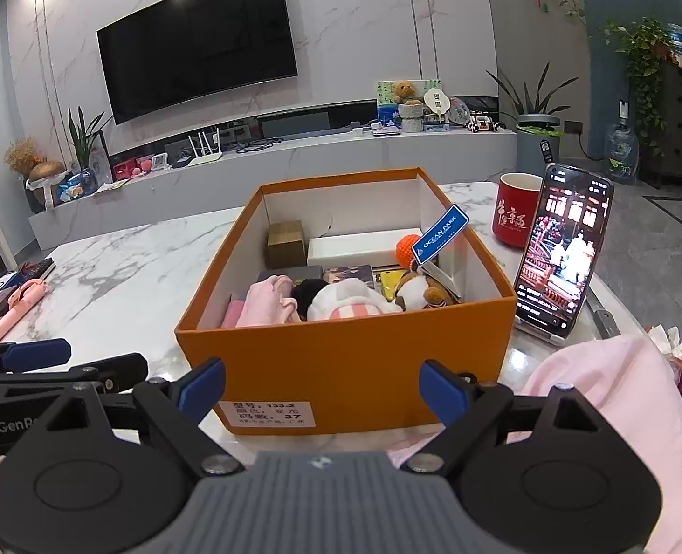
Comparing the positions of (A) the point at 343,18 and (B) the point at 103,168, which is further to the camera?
(B) the point at 103,168

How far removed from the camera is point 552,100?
1741 millimetres

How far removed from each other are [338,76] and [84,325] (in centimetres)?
187.2

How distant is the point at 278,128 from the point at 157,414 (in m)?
2.194

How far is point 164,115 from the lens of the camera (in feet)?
6.114

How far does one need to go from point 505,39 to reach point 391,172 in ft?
6.371

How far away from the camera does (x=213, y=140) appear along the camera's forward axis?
194.5 cm

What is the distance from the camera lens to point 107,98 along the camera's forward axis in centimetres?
173.4

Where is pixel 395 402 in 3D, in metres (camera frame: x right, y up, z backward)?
(0.040, -0.091, -0.240)

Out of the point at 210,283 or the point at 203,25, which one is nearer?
the point at 210,283

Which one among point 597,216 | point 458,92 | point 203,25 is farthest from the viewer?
point 458,92

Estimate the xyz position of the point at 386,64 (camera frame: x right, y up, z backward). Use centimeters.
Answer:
(27.3, 121.9, -172.7)

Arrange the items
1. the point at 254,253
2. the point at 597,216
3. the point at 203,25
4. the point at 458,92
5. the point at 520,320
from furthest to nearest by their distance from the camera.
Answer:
the point at 458,92 → the point at 203,25 → the point at 254,253 → the point at 520,320 → the point at 597,216

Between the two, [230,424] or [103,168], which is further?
[103,168]

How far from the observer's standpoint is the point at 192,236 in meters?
0.636

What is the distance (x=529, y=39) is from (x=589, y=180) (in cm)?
210.2

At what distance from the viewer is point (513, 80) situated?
5.633ft

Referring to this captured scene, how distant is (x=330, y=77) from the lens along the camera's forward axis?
5.837 ft

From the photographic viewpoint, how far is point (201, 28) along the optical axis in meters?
1.485

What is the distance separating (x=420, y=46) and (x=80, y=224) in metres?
2.555

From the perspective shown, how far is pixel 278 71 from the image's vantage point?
168.9 centimetres

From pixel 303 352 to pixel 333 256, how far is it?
240 millimetres

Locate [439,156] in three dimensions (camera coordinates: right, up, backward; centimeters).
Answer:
(54.9, 66.9, -180.5)
